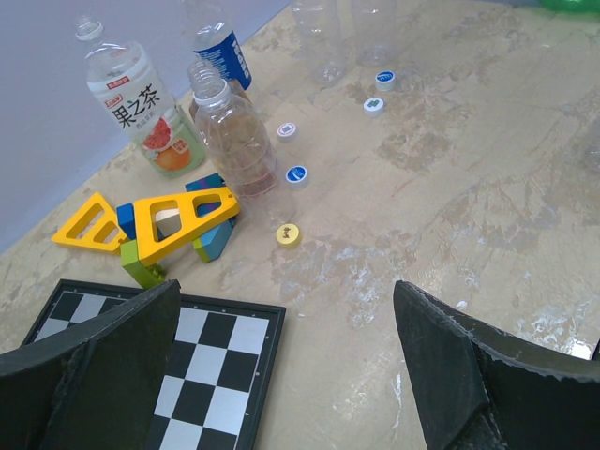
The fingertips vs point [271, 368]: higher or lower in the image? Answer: Higher.
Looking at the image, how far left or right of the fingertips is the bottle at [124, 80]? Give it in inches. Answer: Left 8.0 inches.
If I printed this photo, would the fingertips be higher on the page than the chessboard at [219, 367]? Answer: Yes.
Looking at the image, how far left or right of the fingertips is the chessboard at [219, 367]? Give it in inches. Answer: Left 3.0 inches.
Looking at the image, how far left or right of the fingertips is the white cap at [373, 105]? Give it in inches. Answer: Right 4.3 inches.
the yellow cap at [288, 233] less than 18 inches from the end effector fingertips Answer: Yes.
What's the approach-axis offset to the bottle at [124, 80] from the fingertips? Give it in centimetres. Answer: Roughly 33.5 centimetres.
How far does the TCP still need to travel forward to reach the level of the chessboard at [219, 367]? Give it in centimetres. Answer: Roughly 5.5 centimetres.
